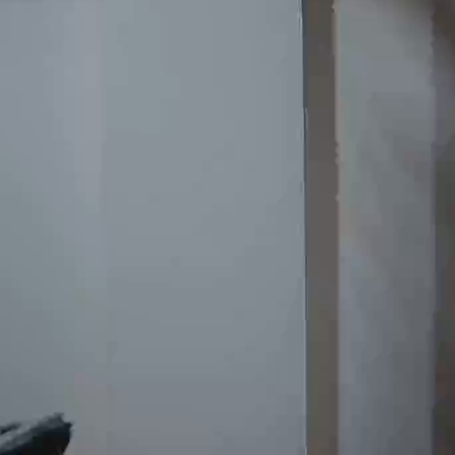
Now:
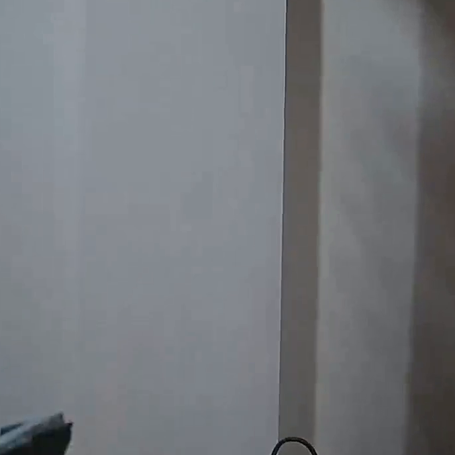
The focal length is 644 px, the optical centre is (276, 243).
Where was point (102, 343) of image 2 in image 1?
[130, 382]
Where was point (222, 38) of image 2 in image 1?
[240, 74]
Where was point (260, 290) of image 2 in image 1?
[285, 323]
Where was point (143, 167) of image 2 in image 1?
[166, 205]
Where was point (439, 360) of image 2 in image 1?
out of view
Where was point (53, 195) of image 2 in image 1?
[75, 234]
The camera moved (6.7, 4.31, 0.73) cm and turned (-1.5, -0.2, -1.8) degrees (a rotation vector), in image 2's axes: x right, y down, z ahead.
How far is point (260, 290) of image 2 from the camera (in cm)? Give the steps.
Match in image 1: (285, 323)
Lens distortion: small
Corrected for the turn = (285, 323) rotated by (1.5, 0.2, 1.8) degrees = (285, 306)
Shift in x = 285 - 260 = 25 px
Pixels from centre = 285 - 276 = 9 px
Depth = (focal length * move right - pixels from centre * move ahead) / shift = (644 * 6.7 - 9 * 0.73) / 25 = (4314.8 - 6.57) / 25 = 4308.23 / 25 = 172.3 cm
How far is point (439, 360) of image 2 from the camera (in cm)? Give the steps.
Match in image 1: out of view, so can't triangulate
Estimated depth ~ 204.5 cm
